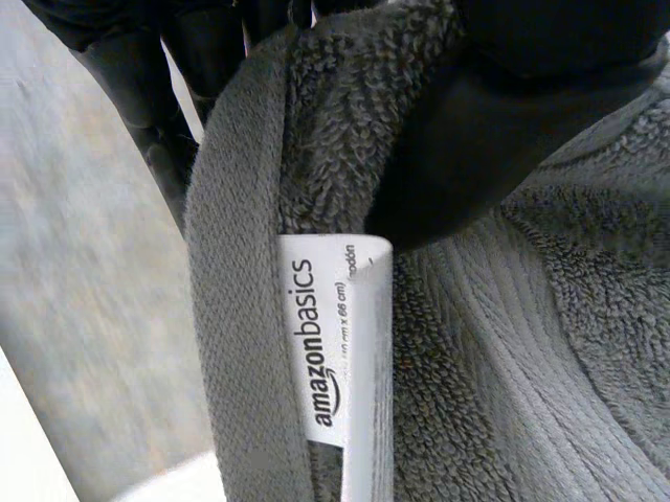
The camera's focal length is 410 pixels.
From the viewpoint of this photo, the surface at (21, 19) is 44 cm away.
The distance from the camera to the surface at (146, 413) is 49 cm.
In this image, the depth of the surface at (86, 318) is roughly 47 cm.
